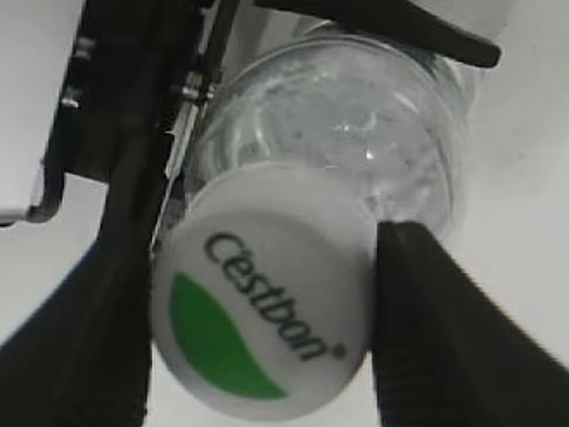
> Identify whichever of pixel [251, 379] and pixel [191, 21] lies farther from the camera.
pixel [191, 21]
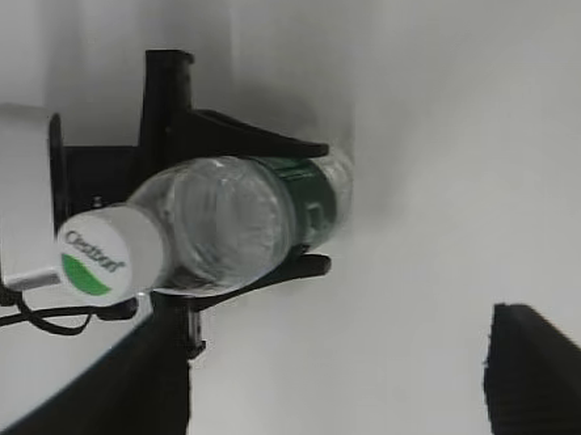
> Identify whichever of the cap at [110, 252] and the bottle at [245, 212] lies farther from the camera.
bottle
